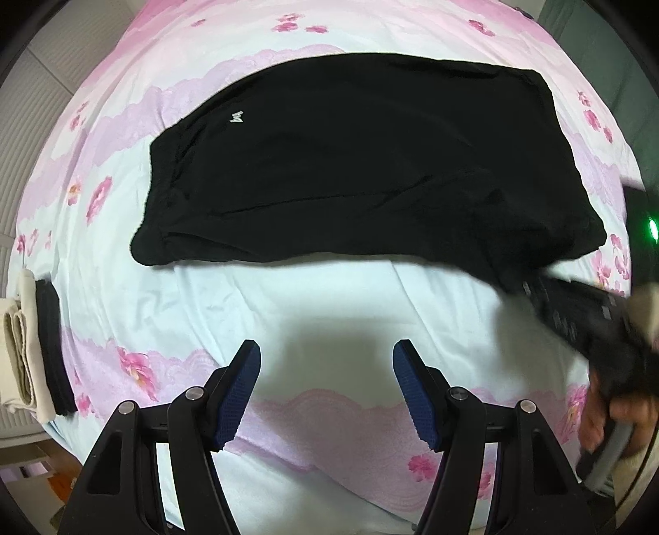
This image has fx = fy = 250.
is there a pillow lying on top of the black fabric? no, there's nothing like that on the black fabric.
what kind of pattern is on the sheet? it has pink flowers and scalloped, lacy-looking pink bands on a pale background.
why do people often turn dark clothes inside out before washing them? it helps keep the color on the outside from fading.
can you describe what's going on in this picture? a black piece of clothing is laid out on a bed with a floral sheet, with gripper jaws in front and a hand holding another black device on the right.
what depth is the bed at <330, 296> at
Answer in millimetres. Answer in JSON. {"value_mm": 199}
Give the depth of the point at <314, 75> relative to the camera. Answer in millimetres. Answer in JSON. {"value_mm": 209}
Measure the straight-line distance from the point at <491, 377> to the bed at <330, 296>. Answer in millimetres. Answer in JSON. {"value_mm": 168}
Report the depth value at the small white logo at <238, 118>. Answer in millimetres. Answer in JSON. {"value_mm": 207}
